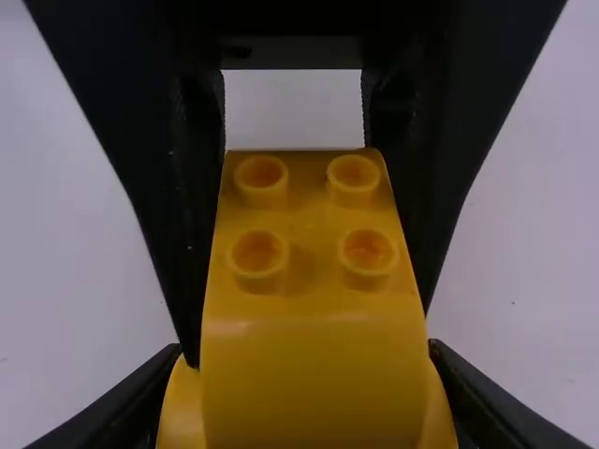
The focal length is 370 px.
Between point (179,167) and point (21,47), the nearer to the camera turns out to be point (179,167).
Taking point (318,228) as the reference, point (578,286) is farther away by 6.4 cm.
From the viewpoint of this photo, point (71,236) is 13.2 cm away.
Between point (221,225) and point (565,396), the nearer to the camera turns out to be point (221,225).
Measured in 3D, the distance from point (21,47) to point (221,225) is 23.6 cm.
